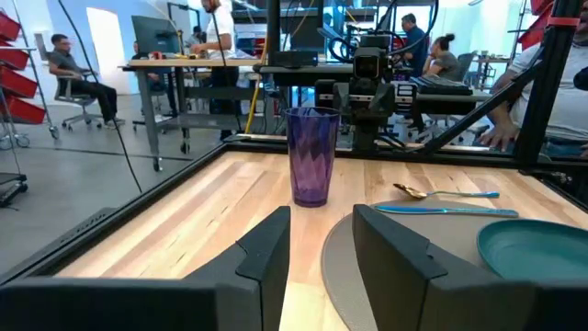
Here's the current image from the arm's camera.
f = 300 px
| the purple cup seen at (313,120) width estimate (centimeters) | 7 |
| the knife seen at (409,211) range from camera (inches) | 20 |
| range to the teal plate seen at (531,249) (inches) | 15 |
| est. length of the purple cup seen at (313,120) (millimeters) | 170 |
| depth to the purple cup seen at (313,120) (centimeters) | 45 |
